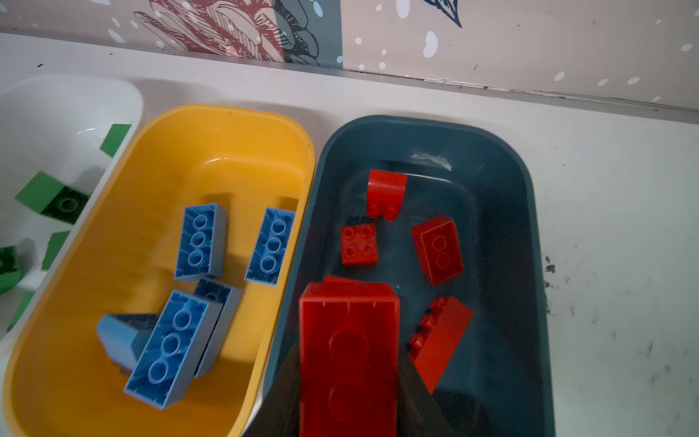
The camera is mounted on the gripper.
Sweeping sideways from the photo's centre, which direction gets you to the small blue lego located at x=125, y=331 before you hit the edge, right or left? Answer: Left
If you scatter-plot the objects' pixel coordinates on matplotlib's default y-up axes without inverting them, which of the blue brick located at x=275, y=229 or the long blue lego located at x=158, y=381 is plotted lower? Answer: The blue brick
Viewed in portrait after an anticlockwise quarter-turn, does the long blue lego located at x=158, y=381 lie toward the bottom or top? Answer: Bottom
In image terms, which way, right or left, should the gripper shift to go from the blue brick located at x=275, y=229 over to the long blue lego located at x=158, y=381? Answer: Left
